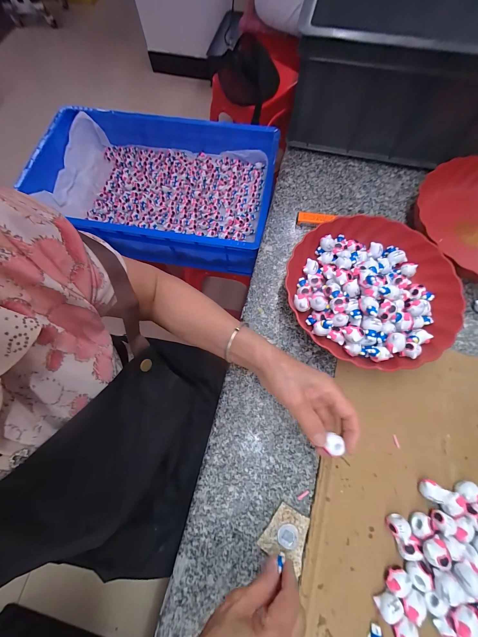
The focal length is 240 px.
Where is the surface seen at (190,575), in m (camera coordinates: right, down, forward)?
(-0.059, 0.311, 0.290)

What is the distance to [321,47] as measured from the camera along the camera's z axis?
342 millimetres

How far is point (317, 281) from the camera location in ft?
1.249

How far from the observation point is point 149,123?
725 mm

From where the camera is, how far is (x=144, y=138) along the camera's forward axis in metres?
0.779

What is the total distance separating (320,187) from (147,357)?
44.5 centimetres

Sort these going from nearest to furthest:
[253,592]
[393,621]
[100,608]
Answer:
[253,592] → [393,621] → [100,608]

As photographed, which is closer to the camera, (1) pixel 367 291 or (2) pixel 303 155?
(1) pixel 367 291

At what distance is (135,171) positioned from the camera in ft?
2.519

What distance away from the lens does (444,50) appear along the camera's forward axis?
12.44 inches

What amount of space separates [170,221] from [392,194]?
554 mm

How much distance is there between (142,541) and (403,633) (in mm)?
345

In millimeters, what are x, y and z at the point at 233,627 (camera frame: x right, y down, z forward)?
(-4, 259, 200)

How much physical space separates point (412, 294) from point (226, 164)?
2.205ft

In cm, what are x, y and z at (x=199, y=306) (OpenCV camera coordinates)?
(-5.3, -1.6, 32.3)

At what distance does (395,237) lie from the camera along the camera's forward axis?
0.395 m

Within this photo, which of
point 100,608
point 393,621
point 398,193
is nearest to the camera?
point 393,621

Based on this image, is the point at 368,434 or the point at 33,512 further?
the point at 368,434

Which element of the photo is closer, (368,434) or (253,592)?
(253,592)

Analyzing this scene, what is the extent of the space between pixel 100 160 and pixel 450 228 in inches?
39.19

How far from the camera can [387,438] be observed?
1.067 ft

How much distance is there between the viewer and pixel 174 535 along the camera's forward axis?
1.269 feet

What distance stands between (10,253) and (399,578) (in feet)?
1.605
